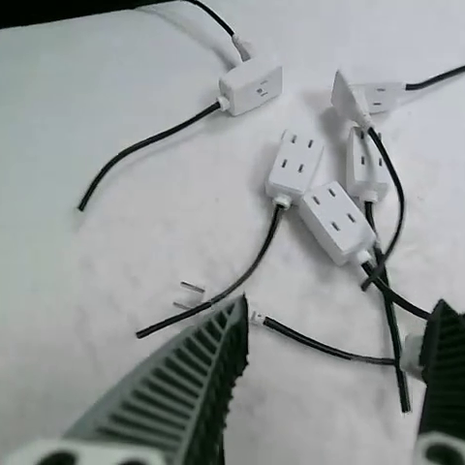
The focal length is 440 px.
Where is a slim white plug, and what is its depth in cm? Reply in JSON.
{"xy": [366, 171], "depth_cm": 27.5}
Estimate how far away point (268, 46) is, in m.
0.324
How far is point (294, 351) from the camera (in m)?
0.235
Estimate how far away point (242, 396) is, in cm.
22.4
